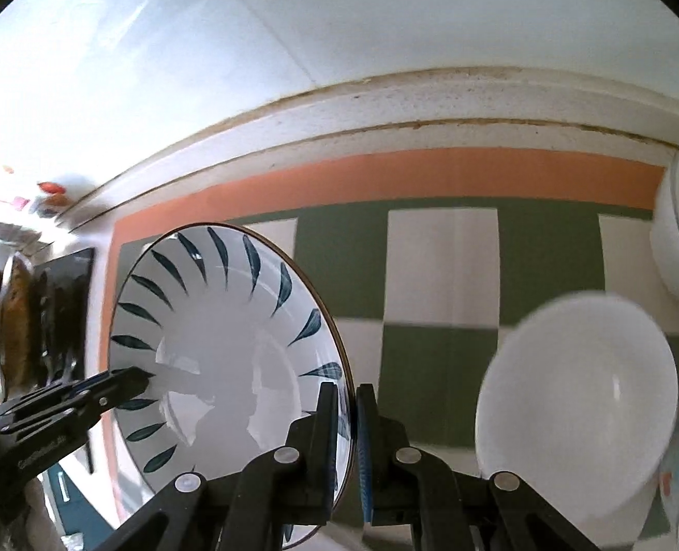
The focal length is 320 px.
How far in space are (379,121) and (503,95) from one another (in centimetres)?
10.0

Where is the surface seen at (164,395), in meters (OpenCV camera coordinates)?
(-0.117, 0.076, 0.179)

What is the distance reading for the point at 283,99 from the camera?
0.232m

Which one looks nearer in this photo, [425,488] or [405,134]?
[425,488]

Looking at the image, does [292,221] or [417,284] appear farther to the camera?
[292,221]

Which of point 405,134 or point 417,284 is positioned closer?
point 417,284

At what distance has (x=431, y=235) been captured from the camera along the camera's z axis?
21.3 centimetres

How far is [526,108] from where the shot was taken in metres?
0.185

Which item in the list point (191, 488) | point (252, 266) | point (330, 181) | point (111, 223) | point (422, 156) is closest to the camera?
point (191, 488)

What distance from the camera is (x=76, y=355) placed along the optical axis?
1.351 feet

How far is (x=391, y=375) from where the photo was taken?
20.5cm

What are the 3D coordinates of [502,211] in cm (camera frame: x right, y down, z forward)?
(11.0, -4.6, 19.5)

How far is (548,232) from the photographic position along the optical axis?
180mm

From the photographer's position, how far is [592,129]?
172 millimetres

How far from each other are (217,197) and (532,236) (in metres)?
0.286

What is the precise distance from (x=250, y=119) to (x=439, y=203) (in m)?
0.176

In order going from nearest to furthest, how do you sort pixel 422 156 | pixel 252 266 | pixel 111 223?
1. pixel 252 266
2. pixel 422 156
3. pixel 111 223

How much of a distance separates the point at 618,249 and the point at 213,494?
0.250 metres

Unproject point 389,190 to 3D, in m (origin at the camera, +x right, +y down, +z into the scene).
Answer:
(0.037, -0.064, 0.232)

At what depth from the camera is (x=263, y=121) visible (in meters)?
0.251

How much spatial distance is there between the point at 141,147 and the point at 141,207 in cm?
11.2

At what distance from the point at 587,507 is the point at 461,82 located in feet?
1.016

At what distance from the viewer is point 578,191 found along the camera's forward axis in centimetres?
17.4
